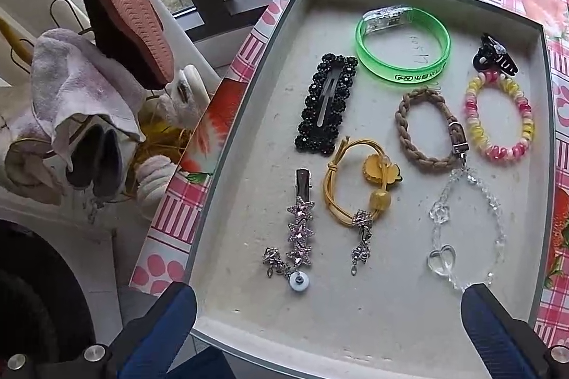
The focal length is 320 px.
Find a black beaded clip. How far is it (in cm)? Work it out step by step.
Location: (326, 101)
Edge pixels: (306, 98), (344, 109)
Span in the image = √((344 - 306)² + (109 - 98)²) = 40 px
Actual span ≈ 2.9 cm
Distance from the camera = focal length × actual span / span in the image = 320 × 2.9 / 40 = 23.2 cm
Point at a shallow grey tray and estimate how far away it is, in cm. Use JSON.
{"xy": [383, 329], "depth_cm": 19.3}
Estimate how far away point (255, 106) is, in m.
0.22
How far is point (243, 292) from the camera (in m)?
0.20
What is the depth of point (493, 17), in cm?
22.1
